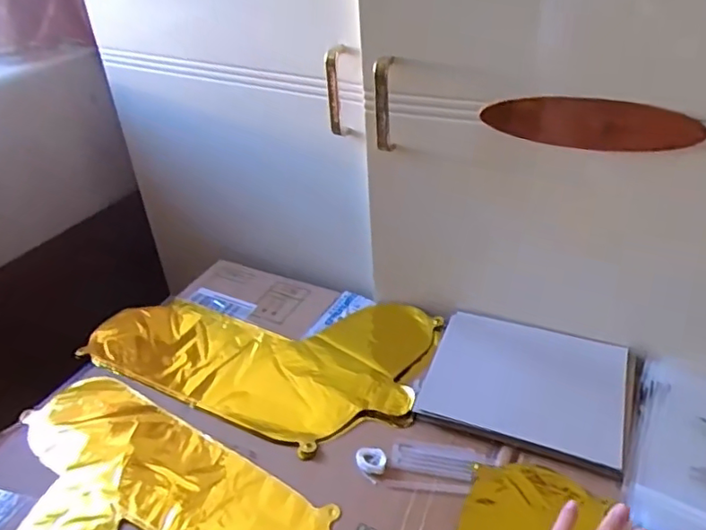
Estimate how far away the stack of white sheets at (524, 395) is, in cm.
61.8
